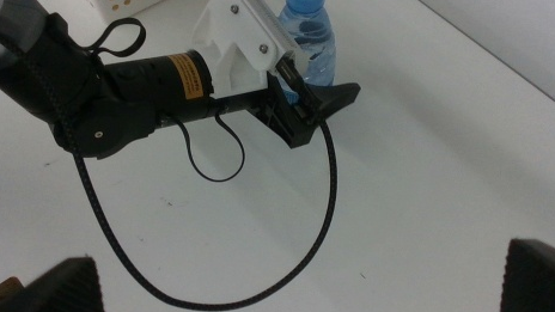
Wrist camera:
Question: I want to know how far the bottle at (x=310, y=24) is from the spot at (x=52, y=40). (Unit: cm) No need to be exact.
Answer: ~22 cm.

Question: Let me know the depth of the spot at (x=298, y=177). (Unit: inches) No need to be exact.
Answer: ~21 in.

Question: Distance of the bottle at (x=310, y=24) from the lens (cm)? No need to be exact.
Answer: ~47 cm.

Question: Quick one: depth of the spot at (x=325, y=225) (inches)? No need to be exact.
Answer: ~19 in.

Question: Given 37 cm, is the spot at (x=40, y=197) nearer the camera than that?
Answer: No.

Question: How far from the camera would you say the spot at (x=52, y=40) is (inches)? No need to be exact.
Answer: ~13 in.

